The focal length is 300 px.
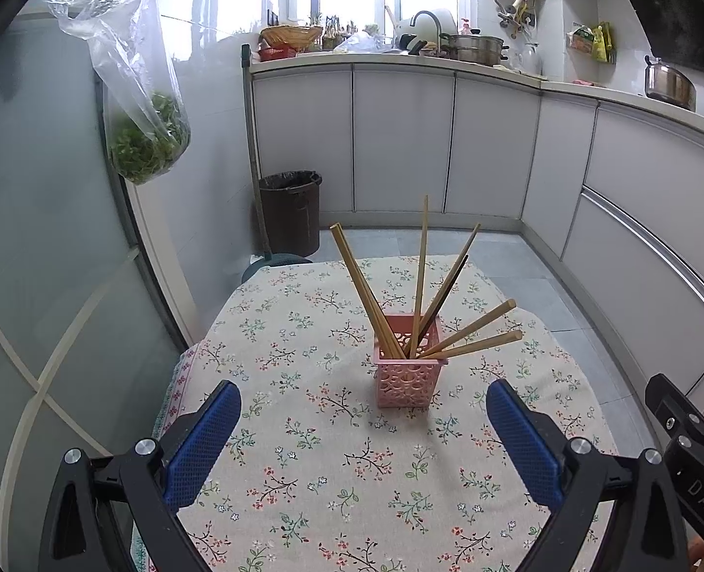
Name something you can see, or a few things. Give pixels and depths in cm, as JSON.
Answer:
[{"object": "pink perforated plastic holder", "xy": [411, 366], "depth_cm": 30.7}]

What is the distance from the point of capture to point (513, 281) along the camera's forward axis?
1026mm

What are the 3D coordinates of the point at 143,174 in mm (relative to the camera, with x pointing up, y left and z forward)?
(116, 214, 238)

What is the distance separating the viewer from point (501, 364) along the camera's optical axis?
1.321ft

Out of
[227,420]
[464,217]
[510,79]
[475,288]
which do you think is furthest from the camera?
[464,217]

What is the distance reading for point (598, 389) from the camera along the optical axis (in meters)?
0.60

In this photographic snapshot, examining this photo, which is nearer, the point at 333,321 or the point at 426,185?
the point at 333,321

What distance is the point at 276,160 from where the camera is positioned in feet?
3.86

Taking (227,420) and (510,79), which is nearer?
(227,420)

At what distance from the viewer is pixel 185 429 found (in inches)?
2.92

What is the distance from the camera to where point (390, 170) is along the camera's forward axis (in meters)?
1.20

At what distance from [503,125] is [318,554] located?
1431 millimetres

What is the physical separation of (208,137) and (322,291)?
60.8 centimetres

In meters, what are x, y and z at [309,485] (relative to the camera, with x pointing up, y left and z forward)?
(-0.217, 0.049, 0.275)

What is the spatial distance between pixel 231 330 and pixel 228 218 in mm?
582

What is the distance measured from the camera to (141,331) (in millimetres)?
371

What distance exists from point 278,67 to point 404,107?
1.720 ft

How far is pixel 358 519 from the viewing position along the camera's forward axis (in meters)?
0.24
